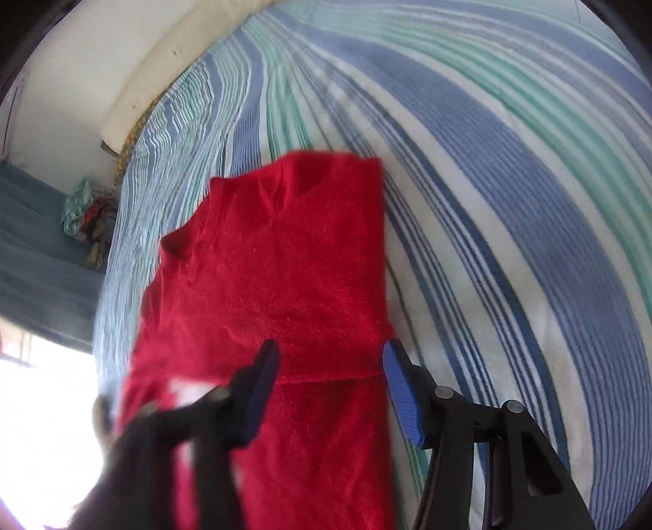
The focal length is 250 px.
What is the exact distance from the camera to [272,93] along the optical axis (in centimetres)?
29.6

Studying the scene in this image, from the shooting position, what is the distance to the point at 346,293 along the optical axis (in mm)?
122

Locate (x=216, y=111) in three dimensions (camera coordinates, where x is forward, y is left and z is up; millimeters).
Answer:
(579, 350, 518)

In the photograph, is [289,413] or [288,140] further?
[288,140]

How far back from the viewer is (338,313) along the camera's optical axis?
12.1cm

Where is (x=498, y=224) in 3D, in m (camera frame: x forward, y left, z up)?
(0.099, -0.081, 0.027)

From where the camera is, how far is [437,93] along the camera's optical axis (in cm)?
13.3

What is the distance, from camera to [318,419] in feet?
0.363

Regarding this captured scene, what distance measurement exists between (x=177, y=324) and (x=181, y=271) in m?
0.060

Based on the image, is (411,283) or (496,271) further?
(411,283)

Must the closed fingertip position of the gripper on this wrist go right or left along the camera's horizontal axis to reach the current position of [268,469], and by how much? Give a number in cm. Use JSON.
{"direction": "left", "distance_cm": 3.8}

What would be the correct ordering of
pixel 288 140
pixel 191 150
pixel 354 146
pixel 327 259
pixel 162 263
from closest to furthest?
pixel 327 259
pixel 354 146
pixel 288 140
pixel 162 263
pixel 191 150

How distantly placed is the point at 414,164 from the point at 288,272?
0.325ft

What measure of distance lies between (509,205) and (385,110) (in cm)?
11.9

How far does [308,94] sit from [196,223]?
19.3 cm

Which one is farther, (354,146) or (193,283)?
(193,283)

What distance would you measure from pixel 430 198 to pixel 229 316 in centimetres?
14.7

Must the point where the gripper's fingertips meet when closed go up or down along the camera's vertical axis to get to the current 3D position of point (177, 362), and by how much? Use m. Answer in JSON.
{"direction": "down", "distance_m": 0.043}

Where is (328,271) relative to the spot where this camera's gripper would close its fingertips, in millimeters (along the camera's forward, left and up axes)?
(1, 2, 42)

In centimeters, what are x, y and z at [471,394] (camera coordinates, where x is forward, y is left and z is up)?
(8.7, -6.0, -4.8)

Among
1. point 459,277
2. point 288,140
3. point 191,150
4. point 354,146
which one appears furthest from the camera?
point 191,150

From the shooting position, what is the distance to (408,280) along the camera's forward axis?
0.118 meters

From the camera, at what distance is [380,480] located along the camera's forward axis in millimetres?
90

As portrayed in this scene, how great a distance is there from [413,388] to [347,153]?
0.149 meters

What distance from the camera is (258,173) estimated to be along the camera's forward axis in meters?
0.195

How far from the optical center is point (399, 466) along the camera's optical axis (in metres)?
0.090

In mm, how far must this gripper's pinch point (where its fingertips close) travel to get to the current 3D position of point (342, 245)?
56
